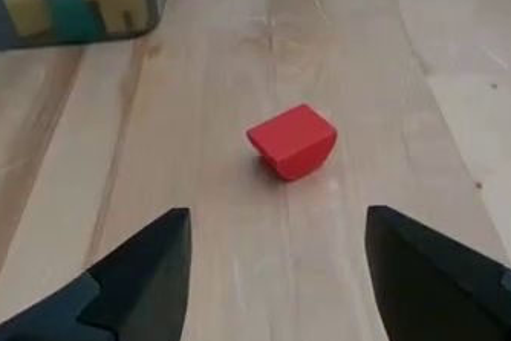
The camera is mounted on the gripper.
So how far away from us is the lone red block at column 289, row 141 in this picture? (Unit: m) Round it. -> around 0.25 m
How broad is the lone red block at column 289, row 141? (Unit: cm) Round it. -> around 4 cm
